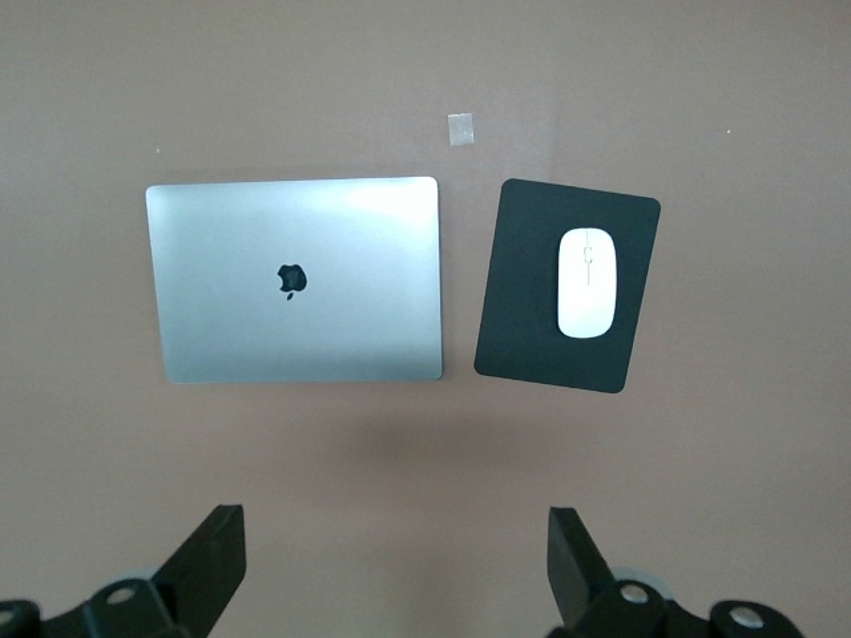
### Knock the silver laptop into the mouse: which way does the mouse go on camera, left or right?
right

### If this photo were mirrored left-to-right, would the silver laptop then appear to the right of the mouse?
yes

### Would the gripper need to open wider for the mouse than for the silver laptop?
no

